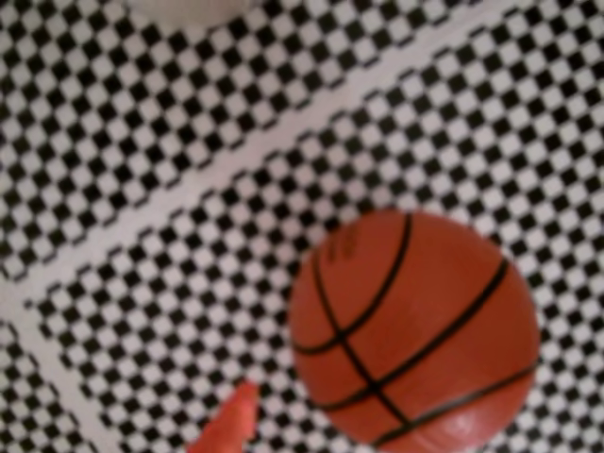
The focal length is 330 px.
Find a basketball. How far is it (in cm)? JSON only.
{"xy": [413, 327], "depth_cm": 5.8}
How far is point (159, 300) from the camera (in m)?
0.11
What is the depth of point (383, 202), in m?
0.11
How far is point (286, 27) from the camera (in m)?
0.11
